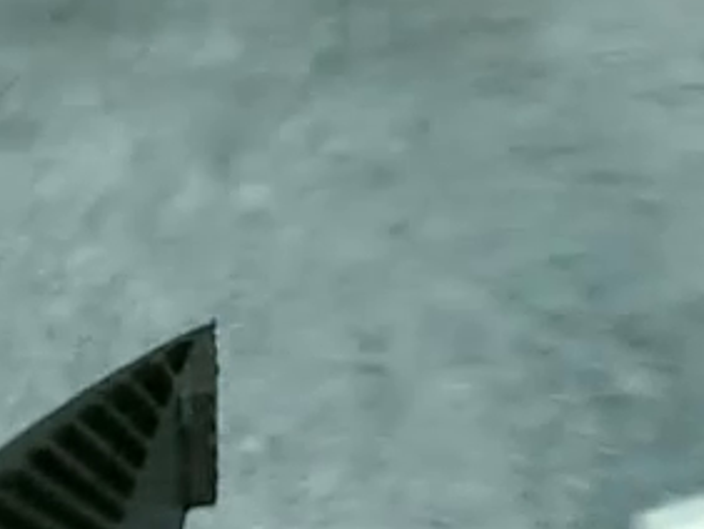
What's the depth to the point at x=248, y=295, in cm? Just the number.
23.6
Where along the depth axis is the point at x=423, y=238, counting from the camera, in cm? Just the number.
23.5
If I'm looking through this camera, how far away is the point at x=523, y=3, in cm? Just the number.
23.4
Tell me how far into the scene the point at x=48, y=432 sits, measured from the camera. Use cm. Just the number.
10.8
